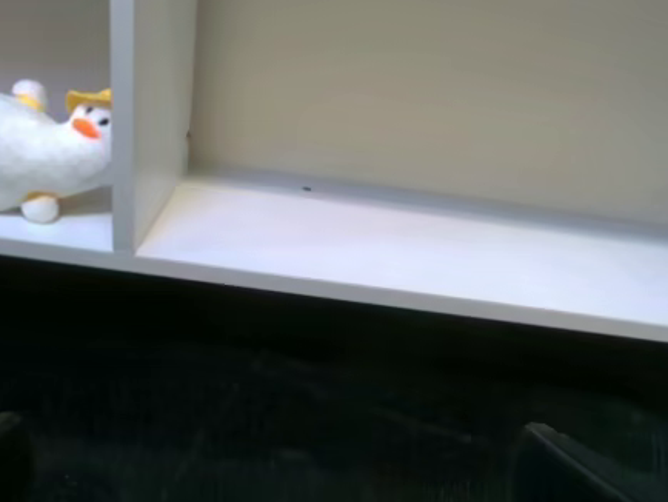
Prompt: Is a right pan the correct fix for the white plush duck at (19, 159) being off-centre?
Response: no

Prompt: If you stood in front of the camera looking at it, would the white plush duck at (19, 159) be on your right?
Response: yes

